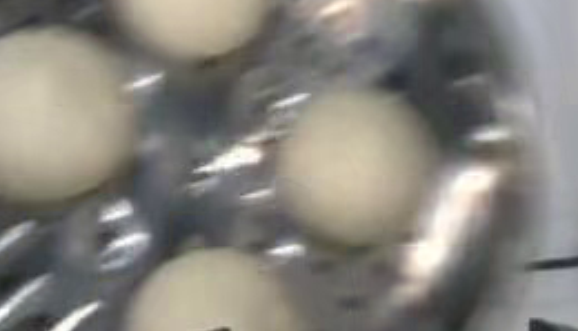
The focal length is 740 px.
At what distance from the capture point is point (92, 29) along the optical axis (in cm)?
36.6

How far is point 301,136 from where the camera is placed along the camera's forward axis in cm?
34.3

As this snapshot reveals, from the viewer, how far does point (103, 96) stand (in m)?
0.316

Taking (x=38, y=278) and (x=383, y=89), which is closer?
(x=38, y=278)

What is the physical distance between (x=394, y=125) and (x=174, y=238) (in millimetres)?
114

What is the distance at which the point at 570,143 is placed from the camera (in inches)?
22.68

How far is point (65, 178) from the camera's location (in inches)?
12.40

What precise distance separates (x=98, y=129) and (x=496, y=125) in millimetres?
176

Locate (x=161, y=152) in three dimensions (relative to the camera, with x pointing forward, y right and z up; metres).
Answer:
(0.353, -0.059, 0.006)

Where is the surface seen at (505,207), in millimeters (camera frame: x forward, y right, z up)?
(320, 97, -19)

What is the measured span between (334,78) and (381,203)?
8.2cm

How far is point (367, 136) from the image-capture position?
0.334m

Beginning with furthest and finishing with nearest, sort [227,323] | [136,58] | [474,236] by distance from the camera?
[136,58], [474,236], [227,323]

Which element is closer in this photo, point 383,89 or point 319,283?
point 319,283

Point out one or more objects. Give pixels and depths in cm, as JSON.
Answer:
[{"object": "baozi", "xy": [47, 112], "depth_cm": 30.4}]

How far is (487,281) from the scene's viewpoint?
0.312 meters

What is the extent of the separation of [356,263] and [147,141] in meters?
0.116

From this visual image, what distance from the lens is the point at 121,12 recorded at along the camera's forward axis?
36.7cm
